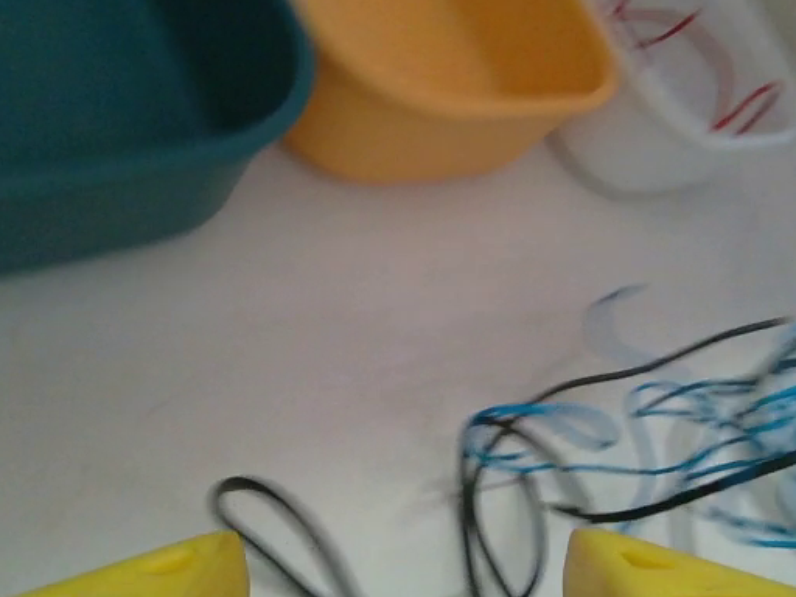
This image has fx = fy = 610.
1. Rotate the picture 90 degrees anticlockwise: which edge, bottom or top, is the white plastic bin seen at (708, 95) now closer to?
top
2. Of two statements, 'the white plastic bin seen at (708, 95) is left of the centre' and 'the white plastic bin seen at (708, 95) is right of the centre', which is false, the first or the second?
the first
